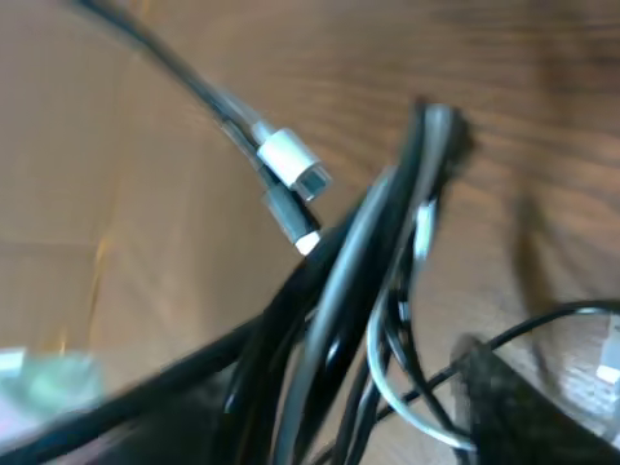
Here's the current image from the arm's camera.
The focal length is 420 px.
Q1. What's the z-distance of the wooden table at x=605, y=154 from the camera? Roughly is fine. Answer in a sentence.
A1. I'd estimate 158 millimeters.

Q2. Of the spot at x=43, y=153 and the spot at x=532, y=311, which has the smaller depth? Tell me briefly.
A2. Closer: the spot at x=532, y=311

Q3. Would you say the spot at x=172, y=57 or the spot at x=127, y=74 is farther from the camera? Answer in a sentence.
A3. I'd go with the spot at x=127, y=74.

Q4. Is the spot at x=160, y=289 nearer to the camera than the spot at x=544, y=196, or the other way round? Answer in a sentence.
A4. The spot at x=544, y=196 is closer.

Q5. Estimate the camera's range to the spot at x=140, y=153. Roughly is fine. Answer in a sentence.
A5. It's about 693 millimeters away.

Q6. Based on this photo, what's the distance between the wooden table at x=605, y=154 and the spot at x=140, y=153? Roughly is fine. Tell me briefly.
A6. approx 668 millimeters

